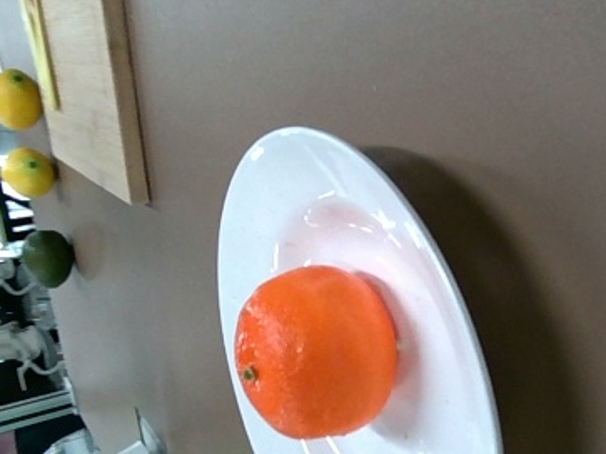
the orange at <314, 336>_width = 6.3 cm
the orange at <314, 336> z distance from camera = 23.7 cm
